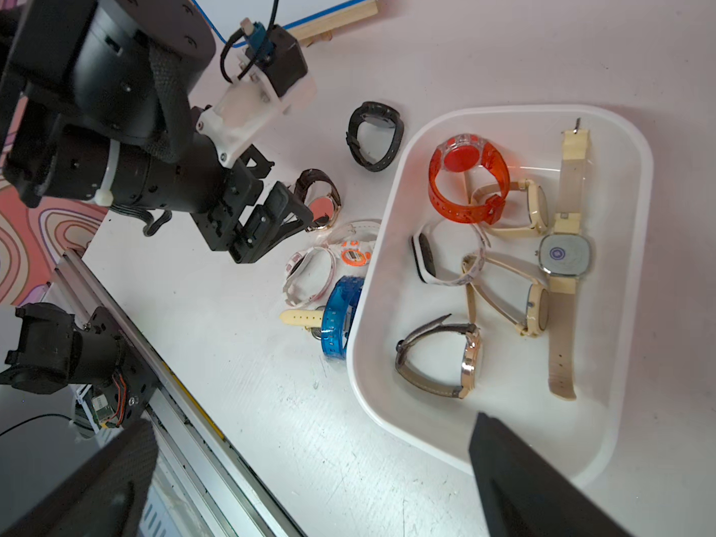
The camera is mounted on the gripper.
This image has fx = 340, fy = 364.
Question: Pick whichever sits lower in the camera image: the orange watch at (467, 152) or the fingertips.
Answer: the fingertips

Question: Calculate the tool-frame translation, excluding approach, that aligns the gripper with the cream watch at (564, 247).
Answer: right: 195 mm and down: 36 mm

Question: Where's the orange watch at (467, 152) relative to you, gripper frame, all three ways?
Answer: right: 131 mm, up: 20 mm and forward: 246 mm

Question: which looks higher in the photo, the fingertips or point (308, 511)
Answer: the fingertips

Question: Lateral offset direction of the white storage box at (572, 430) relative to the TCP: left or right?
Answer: right

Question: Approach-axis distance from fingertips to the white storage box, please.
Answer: about 97 mm

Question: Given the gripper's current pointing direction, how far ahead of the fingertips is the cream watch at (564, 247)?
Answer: about 180 mm

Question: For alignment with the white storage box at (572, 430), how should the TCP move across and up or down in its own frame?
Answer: right: 177 mm and down: 128 mm

